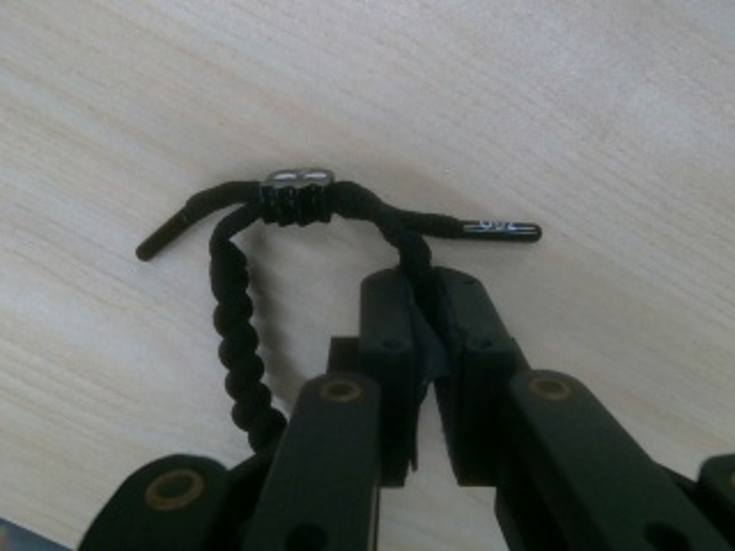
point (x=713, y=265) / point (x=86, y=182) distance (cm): 14.4
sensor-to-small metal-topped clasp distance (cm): 10.7
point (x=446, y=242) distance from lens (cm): 10.0
